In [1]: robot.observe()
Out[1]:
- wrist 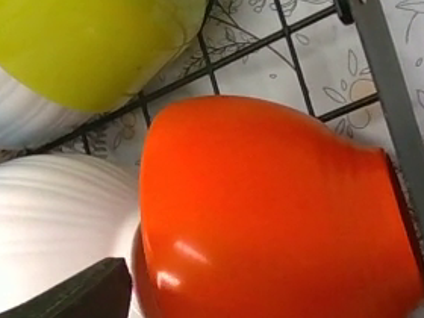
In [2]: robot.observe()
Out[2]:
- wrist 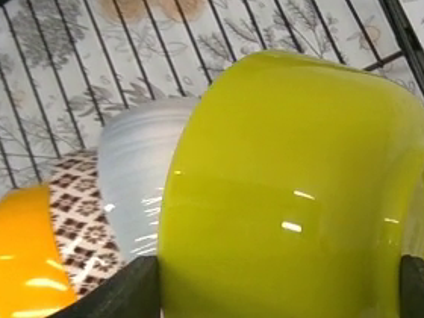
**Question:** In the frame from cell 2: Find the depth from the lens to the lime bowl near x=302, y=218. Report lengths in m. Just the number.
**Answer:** 0.14

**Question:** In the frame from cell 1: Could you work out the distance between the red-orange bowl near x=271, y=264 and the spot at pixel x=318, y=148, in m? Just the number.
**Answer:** 0.03

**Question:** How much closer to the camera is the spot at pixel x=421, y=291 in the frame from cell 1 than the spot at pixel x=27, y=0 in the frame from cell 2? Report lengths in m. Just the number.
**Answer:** 0.27

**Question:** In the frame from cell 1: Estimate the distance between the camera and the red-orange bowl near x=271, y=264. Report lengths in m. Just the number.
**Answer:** 0.14

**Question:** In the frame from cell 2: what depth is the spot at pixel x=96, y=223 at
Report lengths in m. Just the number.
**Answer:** 0.25

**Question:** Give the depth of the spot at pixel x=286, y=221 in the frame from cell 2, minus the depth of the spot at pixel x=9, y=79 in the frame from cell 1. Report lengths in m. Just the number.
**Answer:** -0.06

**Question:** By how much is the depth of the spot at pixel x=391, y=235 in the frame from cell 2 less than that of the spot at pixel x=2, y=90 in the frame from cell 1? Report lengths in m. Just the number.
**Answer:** 0.06

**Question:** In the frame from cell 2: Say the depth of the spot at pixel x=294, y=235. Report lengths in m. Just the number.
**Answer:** 0.14

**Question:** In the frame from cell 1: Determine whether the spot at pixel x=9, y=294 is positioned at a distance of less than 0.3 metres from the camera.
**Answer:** Yes.

